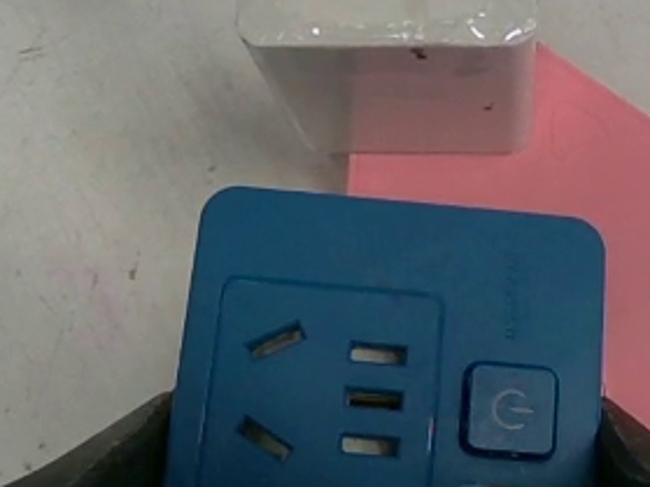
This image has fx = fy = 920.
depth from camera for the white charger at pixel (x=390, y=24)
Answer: about 166 mm
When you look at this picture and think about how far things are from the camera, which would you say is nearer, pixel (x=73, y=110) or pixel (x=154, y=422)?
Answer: pixel (x=154, y=422)
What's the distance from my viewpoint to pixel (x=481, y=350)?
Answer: about 123 mm
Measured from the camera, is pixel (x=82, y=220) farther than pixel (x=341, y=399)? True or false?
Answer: true
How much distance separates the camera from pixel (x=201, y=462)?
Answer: about 120 mm
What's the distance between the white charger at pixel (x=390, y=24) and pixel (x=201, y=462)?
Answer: about 86 mm
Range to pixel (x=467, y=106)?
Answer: about 185 mm
